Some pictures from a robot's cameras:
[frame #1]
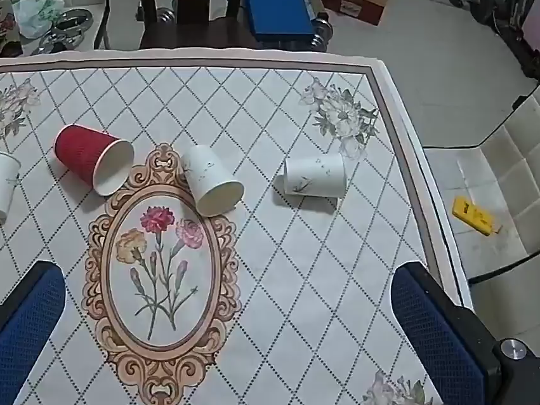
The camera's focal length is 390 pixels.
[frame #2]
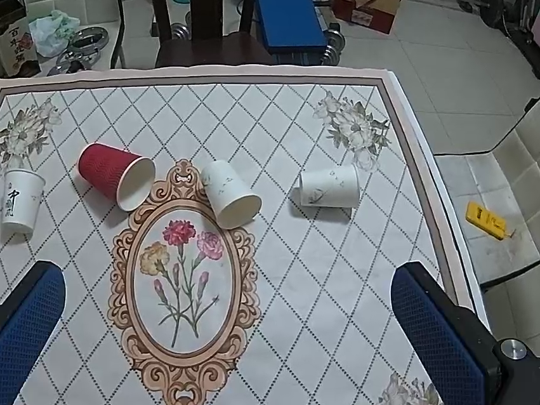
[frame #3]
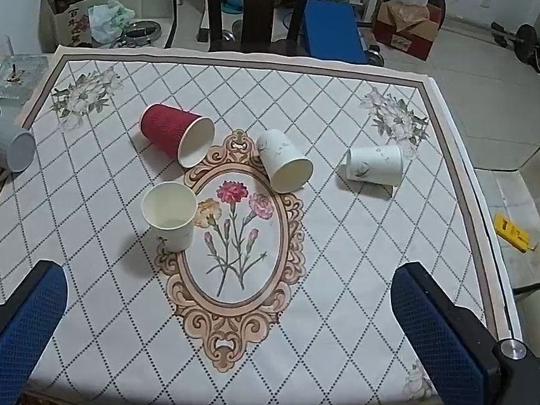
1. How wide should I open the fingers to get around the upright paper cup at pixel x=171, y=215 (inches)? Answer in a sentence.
Width-wise, the upright paper cup at pixel x=171, y=215 comes in at 2.8 inches.
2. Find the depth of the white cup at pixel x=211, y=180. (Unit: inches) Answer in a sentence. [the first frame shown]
Along the camera's viewing axis, the white cup at pixel x=211, y=180 is 21.2 inches out.
